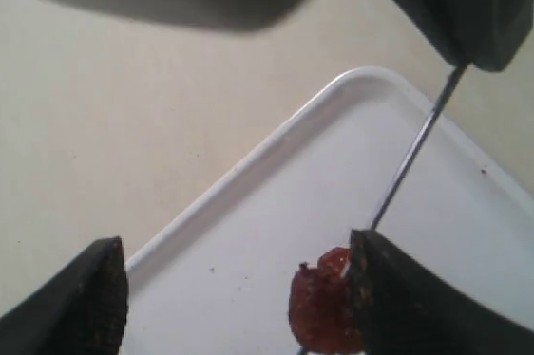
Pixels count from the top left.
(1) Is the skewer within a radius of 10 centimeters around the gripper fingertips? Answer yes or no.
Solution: No.
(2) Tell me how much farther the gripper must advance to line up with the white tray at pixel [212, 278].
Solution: 15.7 centimeters.
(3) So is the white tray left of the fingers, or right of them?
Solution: Left.
